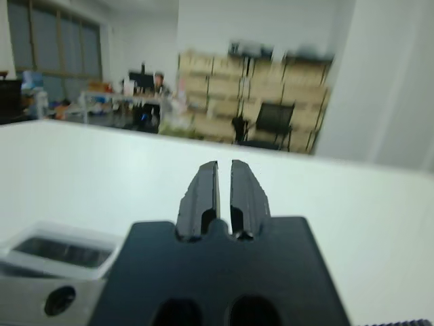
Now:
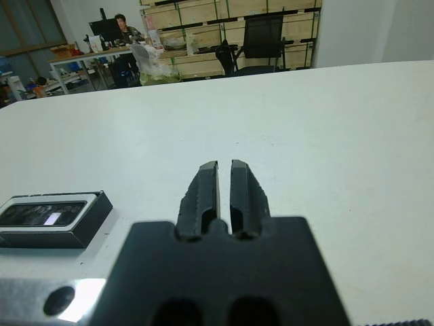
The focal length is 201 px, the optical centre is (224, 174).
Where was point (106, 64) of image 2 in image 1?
[130, 106]
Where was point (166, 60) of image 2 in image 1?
[187, 117]
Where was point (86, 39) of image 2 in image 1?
[121, 82]
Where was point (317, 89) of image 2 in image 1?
[329, 181]
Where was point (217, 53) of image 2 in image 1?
[232, 122]
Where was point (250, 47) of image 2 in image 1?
[261, 124]
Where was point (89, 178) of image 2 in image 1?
[110, 222]
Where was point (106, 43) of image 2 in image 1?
[138, 89]
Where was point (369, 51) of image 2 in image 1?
[365, 151]
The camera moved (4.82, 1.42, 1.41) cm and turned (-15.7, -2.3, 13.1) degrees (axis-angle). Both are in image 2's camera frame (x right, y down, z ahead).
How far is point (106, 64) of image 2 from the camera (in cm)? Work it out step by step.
In image 1: (130, 106)
Lens distortion: small
Without the rotation = (130, 106) rotated by (15.7, 2.3, -13.1) degrees = (108, 66)
Shift in x = 108 - 106 = 2 px, too small to triangulate
Depth by eye ≈ 368.9 cm
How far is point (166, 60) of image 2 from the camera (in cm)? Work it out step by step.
In image 1: (187, 117)
Lens distortion: small
Without the rotation = (187, 117) rotated by (15.7, 2.3, -13.1) degrees = (171, 63)
Shift in x = 171 - 166 = 5 px, too small to triangulate
Depth by eye ≈ 244.3 cm
